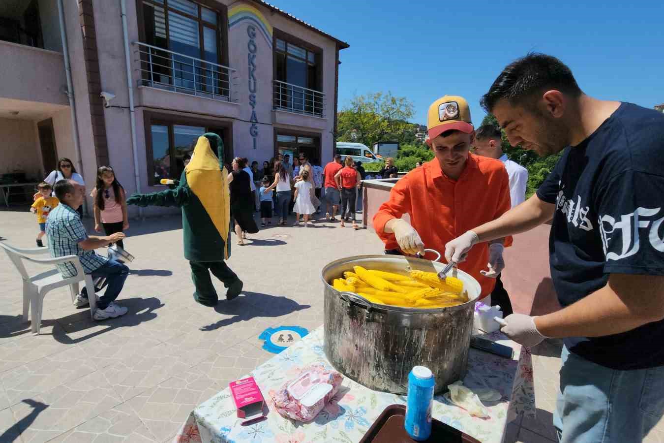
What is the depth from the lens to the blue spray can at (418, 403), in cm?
105.9
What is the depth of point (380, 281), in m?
1.487
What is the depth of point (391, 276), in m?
1.593
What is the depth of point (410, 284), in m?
1.514
